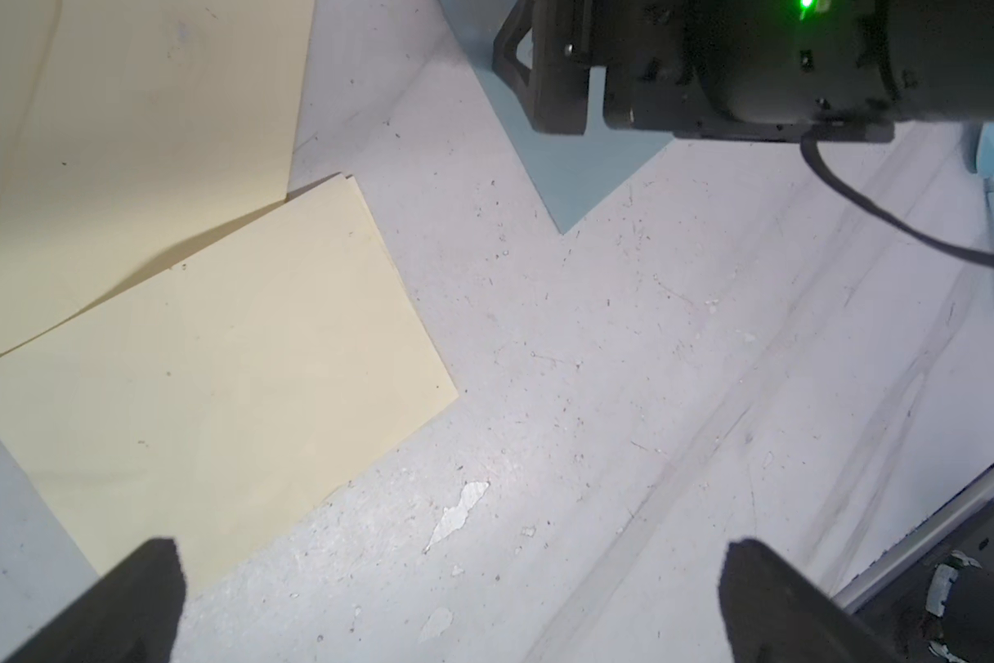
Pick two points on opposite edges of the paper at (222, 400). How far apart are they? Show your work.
Actual span ~ 10.7 cm
Edge pixels: (155, 275), (290, 526)
Apparent span = sqrt((290 - 155)**2 + (526 - 275)**2) = 285 px
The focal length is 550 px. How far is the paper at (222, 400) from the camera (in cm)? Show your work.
Distance = focal length * actual span / apparent span = 550 * 10.7 / 285 = 20.6 cm
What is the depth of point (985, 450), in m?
0.454
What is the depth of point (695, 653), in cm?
31.8
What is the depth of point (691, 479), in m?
0.316
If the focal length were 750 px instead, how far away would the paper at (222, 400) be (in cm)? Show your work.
Distance = focal length * actual span / apparent span = 750 * 10.7 / 285 = 28.2 cm
